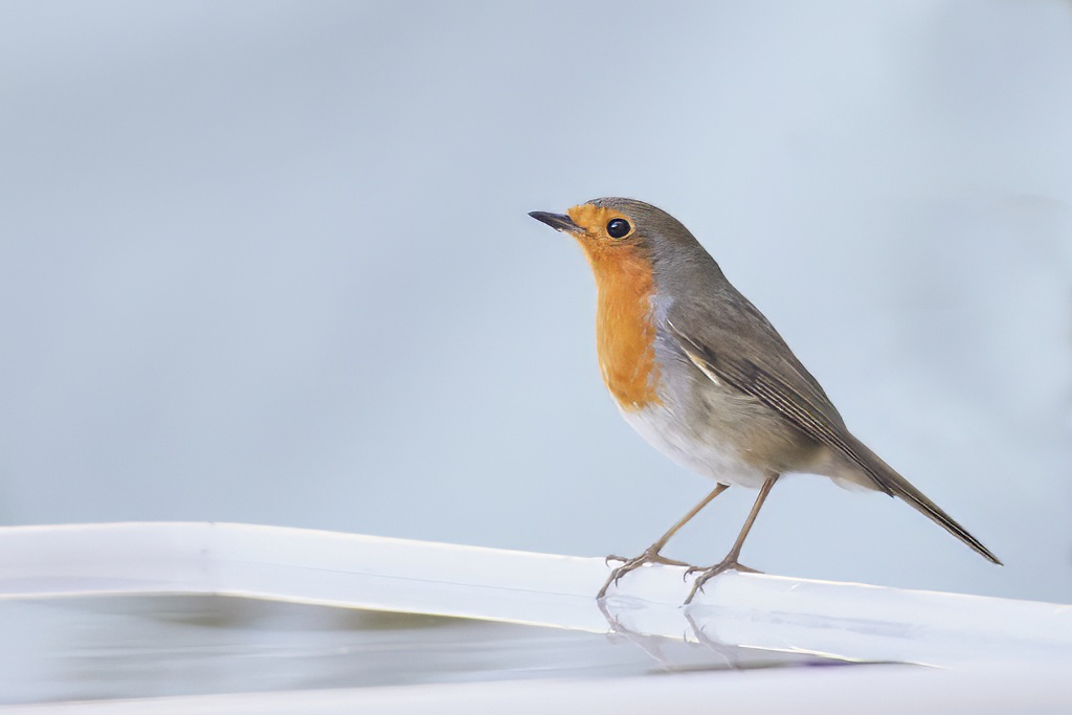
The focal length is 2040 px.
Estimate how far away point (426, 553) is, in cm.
46.5
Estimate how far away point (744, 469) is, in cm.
47.6
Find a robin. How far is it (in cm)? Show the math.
Pixel: (712, 375)
Edges: (571, 211), (995, 562)
Apparent size = √((995 − 571)² + (562 − 211)²) = 550 px
Real size ≈ 13.0 cm
Distance from the camera = focal length × real size ÷ apparent size = 2040 × 13.0 ÷ 550 = 48.2 cm
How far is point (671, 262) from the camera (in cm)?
49.8
